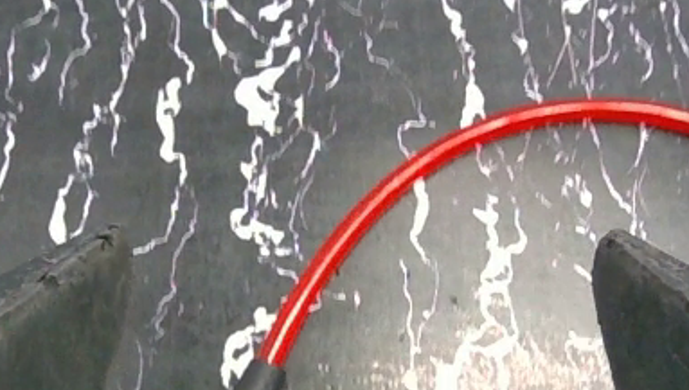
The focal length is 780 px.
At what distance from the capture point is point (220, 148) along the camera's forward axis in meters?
0.447

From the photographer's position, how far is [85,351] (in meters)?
0.130

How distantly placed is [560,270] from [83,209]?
0.860 ft

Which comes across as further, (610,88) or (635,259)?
(610,88)

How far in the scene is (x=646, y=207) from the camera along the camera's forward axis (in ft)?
1.401

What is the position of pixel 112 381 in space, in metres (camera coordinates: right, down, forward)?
(-0.116, 0.093, 0.400)

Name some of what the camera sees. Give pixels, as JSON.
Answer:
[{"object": "red cable", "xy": [632, 112]}]

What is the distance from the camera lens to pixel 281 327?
1.296ft

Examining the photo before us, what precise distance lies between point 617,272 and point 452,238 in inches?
11.39

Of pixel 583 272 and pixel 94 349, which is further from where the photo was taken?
pixel 583 272

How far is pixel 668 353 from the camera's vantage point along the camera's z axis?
113 millimetres

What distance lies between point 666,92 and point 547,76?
0.071m

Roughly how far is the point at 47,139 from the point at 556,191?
292 millimetres

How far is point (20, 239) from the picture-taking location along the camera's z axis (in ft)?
1.409

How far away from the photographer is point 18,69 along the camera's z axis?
1.541 ft

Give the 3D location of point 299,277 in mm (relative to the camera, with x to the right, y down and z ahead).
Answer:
(-23, 43, 417)

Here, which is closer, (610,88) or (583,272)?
(583,272)

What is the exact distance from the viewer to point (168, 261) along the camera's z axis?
42.3 centimetres
